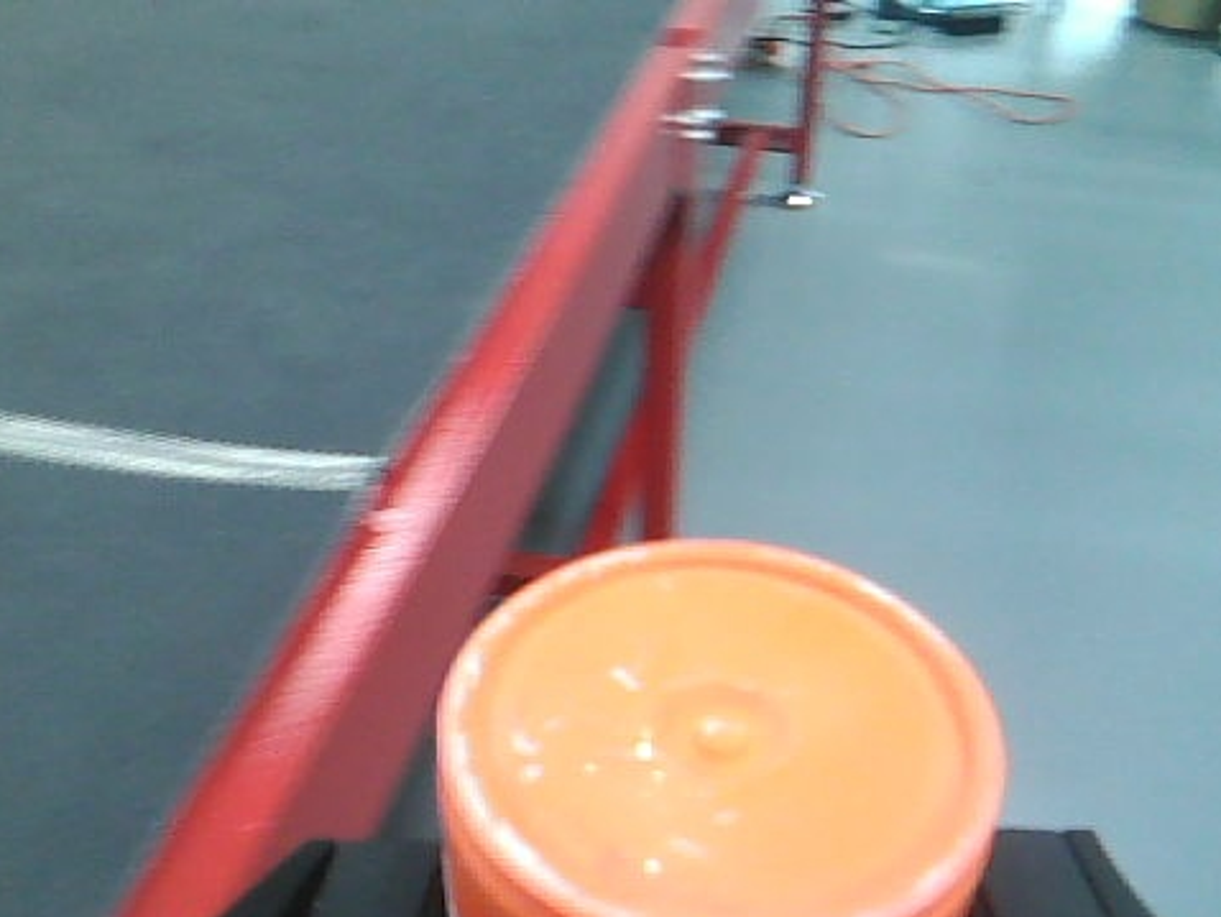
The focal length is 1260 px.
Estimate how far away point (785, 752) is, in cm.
10.2
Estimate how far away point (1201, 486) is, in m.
1.943
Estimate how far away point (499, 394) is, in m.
0.671
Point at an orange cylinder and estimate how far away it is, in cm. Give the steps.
Position in the image: (721, 872)
Endpoints: (445, 882), (979, 882)
Apparent size = 979 - 445 = 534 px
Real size ≈ 4.2 cm
Distance from the camera = focal length * real size / apparent size = 1260 * 4.2 / 534 = 9.9 cm
